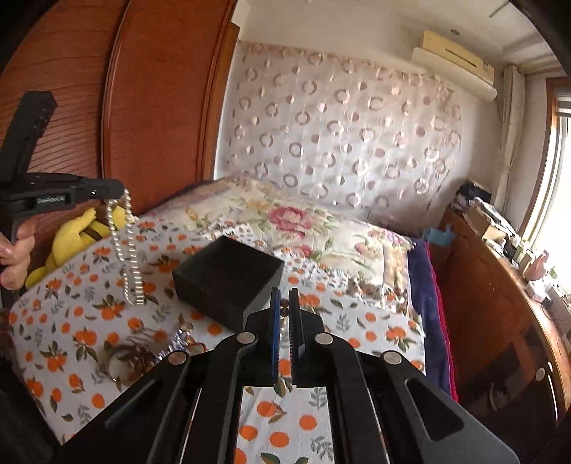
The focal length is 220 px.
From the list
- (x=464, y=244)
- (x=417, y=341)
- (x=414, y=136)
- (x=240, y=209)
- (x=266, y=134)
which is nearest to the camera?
(x=417, y=341)

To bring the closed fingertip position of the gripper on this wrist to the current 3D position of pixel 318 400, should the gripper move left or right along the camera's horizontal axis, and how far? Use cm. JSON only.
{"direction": "right", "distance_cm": 4.2}

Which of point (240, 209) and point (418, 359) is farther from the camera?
point (240, 209)

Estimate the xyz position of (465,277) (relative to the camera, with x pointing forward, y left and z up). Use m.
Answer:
(1.174, -1.306, -0.268)

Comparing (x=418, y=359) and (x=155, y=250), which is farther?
(x=155, y=250)

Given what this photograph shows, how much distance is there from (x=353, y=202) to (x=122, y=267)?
6.689ft

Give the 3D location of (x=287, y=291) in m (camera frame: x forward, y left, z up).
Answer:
(0.377, -0.006, -0.088)

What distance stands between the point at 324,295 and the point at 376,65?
210.0 cm

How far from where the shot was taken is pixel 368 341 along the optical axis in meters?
0.307

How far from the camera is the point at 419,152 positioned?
160.3 cm

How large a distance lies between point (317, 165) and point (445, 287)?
159.8 cm

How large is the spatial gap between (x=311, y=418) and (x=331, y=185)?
6.752ft

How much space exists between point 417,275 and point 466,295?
1.968ft

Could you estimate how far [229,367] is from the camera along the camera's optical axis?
0.064 metres

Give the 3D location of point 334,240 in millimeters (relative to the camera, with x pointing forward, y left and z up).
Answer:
(1121, -258, 2)

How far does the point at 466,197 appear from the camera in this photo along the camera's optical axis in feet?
4.750

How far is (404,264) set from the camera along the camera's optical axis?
1.058m

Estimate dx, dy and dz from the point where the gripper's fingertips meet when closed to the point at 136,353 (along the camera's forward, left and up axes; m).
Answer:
(0.083, 0.195, -0.112)

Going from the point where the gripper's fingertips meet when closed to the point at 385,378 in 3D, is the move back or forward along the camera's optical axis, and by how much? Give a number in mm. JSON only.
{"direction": "back", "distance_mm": 70}

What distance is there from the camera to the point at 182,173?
1.209 m

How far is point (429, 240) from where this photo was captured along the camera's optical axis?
1497mm

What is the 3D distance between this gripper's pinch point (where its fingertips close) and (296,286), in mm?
265

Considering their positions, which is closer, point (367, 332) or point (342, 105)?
point (367, 332)

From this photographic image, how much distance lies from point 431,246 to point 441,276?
0.292 metres

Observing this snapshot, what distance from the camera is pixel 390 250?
3.762 feet

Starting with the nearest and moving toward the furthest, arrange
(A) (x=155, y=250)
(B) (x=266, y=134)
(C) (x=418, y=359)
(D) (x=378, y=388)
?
(D) (x=378, y=388) < (C) (x=418, y=359) < (A) (x=155, y=250) < (B) (x=266, y=134)

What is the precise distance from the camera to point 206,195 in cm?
117.2
